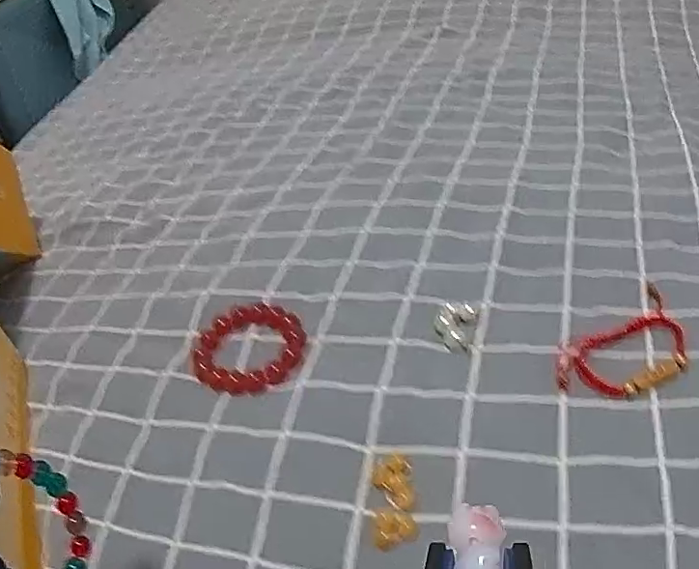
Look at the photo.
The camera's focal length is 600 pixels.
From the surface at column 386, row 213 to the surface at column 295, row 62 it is 0.44 m.
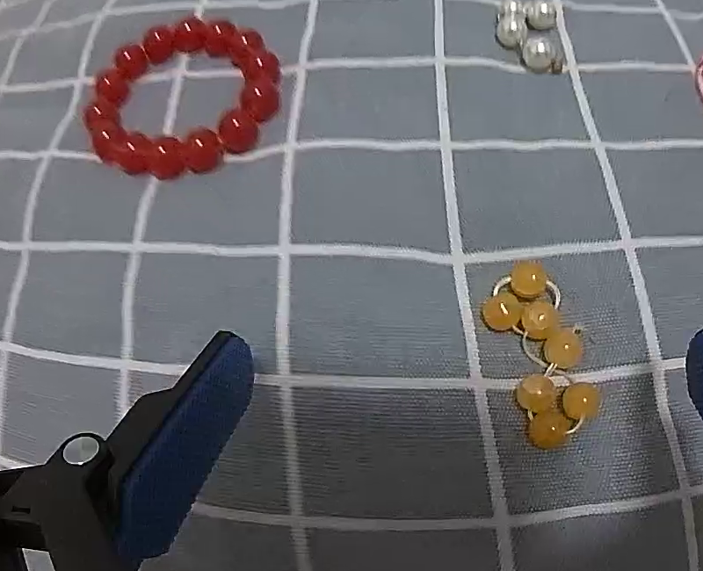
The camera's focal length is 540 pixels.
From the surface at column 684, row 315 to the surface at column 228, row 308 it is 0.13 m.
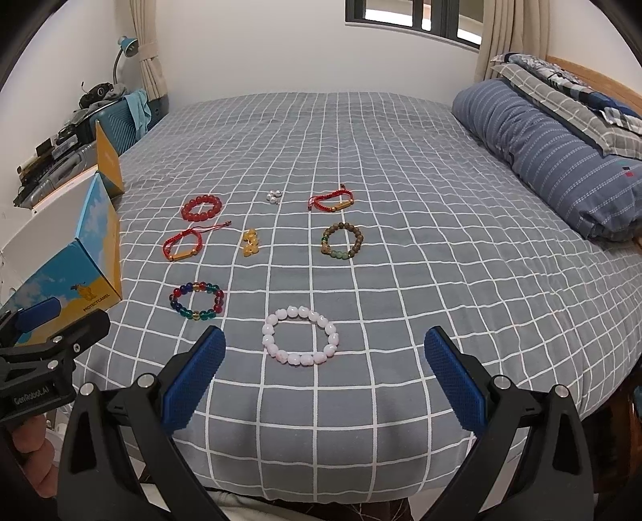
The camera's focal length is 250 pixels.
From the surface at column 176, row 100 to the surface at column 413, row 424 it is 1.56 m.
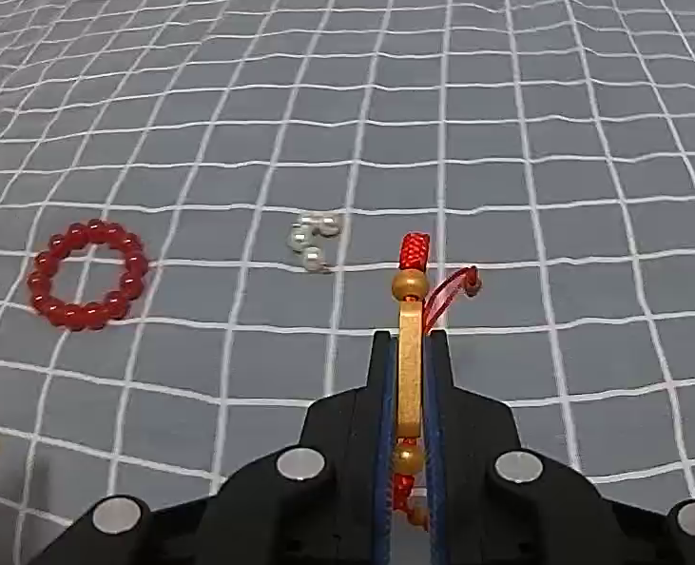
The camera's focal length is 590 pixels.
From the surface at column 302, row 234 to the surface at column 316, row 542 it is 0.24 m.
